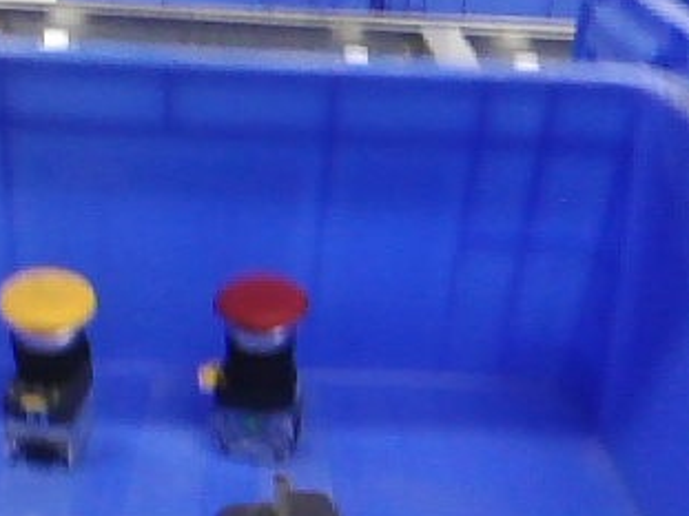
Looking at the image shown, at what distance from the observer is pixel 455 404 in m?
0.49

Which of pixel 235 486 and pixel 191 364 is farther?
pixel 191 364

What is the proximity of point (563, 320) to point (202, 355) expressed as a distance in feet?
0.54

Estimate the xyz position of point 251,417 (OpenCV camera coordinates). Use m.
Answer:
(-0.037, 0.064, 0.434)

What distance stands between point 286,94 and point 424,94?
0.182ft

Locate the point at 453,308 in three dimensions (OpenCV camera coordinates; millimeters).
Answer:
(48, 23, 489)

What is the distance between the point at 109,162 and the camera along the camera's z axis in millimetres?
446

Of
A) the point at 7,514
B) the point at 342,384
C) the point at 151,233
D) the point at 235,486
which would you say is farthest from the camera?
the point at 342,384

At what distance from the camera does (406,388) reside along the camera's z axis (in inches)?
19.64

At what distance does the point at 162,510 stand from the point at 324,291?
12.5 centimetres

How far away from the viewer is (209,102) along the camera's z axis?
43.8cm

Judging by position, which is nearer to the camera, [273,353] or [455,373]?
[273,353]

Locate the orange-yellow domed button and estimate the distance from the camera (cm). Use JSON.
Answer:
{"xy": [43, 300], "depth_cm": 40.5}

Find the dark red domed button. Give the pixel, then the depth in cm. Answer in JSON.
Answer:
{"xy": [262, 300], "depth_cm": 42.1}

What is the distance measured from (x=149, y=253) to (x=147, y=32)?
59.2 centimetres

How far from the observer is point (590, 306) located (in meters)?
0.48

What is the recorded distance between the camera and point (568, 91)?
448 millimetres

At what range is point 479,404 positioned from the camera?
0.49 metres

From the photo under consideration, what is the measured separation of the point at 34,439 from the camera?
42.1 centimetres
